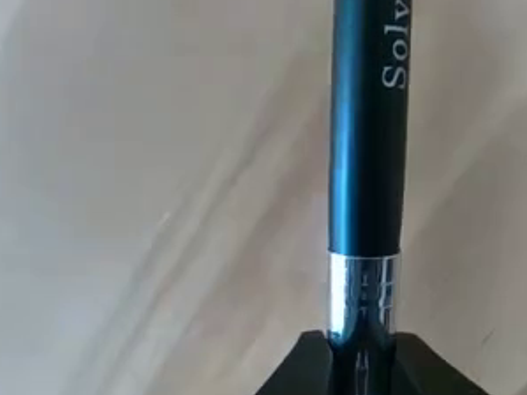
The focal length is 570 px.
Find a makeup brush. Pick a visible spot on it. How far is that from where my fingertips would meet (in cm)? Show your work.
Where the fingertips would meet: at (369, 366), depth ~ 11.0 cm
Makeup brush: at (356, 164), depth ~ 8.8 cm
Ahead = object depth - fingertip depth = 8.8 - 11.0 = -2.2 cm
Right of the fingertips ~ -0.4 cm
Down from the fingertips ~ -3.5 cm
Distance = sqrt(ahead**2 + right**2 + down**2) = sqrt((-2.2)**2 + (-0.4)**2 + (-3.5)**2) = 4.2 cm
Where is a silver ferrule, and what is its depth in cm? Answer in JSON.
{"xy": [360, 307], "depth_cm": 9.2}
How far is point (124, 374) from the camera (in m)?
0.130
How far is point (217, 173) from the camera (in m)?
0.116
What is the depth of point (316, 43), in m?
0.108
